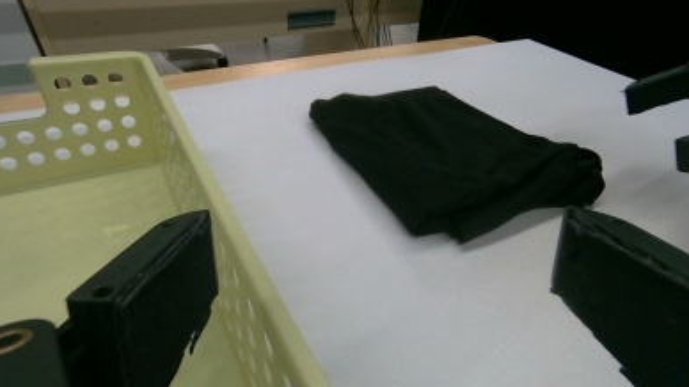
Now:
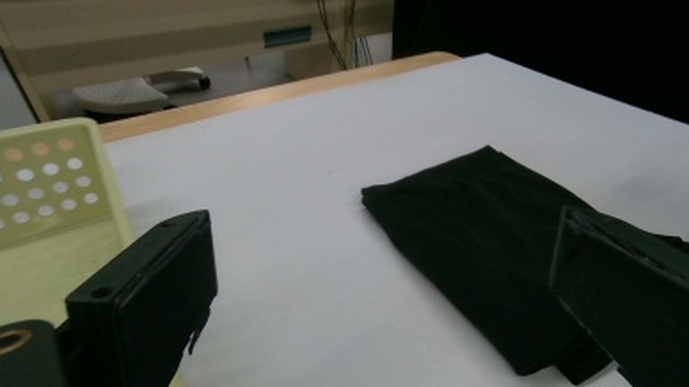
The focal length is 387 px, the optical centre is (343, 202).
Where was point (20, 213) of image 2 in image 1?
[62, 150]
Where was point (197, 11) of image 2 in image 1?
out of view
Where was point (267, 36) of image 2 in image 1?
[291, 17]
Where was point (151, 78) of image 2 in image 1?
[170, 54]
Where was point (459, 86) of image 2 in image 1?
[503, 66]
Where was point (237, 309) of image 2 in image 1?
[291, 262]
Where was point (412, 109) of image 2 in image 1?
[457, 84]
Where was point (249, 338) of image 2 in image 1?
[306, 291]
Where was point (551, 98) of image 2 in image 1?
[599, 84]
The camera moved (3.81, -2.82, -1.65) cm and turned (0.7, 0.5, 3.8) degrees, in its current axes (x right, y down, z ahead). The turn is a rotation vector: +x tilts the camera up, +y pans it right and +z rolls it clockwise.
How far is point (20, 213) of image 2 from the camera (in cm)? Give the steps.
Match in image 1: (62, 150)
Lens distortion: small
Corrected for the turn = (62, 150) rotated by (-0.7, -0.5, -3.8) degrees = (54, 173)
Shift in y = 173 − 213 = -40 px
Pixels from centre = 173 − 202 = -29 px
Depth = (focal length × move down − pixels from centre × move ahead) ÷ shift = (387 × (-2.82) − (-29) × (-1.65)) ÷ (-40) = (-1091.34 − 47.85) ÷ (-40) = -1139.19 ÷ (-40) = 28.5 cm
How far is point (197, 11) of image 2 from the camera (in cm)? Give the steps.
Match in image 1: out of view, so can't triangulate
Depth ≈ 128.5 cm
